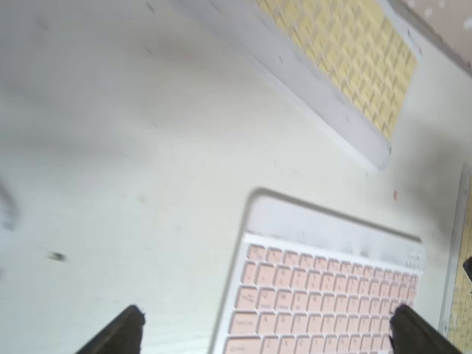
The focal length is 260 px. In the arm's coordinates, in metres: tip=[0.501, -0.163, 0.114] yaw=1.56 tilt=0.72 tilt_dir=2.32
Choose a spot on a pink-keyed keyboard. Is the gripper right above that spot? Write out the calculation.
Pink-keyed keyboard: at (309, 312)
Spot straight below the gripper: (193, 252)
Error right in the picture ≈ 0.101 m
Error up in the picture ≈ -0.065 m
Picture right, in the arm's axes = (cos(yaw), sin(yaw)) = (cos(1.56), sin(1.56)) = (0.011, 1.000)
Picture up, in the arm's axes = (-sin(yaw), cos(yaw)) = (-1.000, 0.011)
Move = error right * picture right + error up * picture up = 0.101 * (0.011, 1.000) + (-0.065) * (-1.000, 0.011) = (0.066, 0.100) m
Target = tip + move = (0.501, -0.163) + (0.066, 0.100) = (0.567, -0.063) m
Distance to move = sqrt(0.066^2 + 0.100^2) = 0.120 m
Lined up (within 0.02 m)? 0.120 >= 0.02, so no
